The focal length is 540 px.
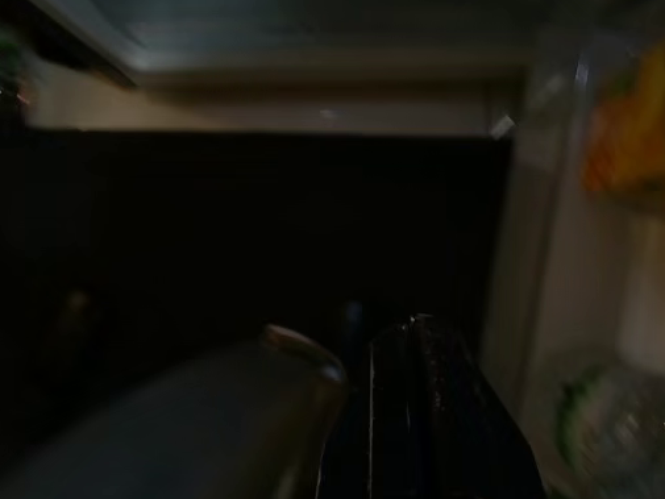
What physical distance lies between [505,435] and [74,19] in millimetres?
563

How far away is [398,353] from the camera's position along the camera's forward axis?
90mm

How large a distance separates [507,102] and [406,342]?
61.2 cm

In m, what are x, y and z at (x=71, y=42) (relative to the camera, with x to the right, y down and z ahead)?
(-0.256, -0.204, 0.539)

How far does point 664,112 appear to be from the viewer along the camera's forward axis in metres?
0.208

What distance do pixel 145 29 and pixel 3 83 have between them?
0.225 metres

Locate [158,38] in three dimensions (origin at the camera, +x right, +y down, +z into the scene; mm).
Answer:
(-184, -224, 577)

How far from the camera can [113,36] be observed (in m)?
0.569

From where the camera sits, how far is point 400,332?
9.7 cm

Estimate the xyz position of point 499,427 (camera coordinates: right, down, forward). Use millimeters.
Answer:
(24, 26, 75)

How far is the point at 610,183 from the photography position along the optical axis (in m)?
0.251

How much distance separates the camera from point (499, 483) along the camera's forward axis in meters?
0.067

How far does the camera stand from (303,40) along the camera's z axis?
0.572 metres

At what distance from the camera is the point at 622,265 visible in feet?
0.963

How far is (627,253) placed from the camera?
29.2 centimetres

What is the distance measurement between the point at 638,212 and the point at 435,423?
0.264 metres

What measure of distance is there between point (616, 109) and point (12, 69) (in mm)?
683
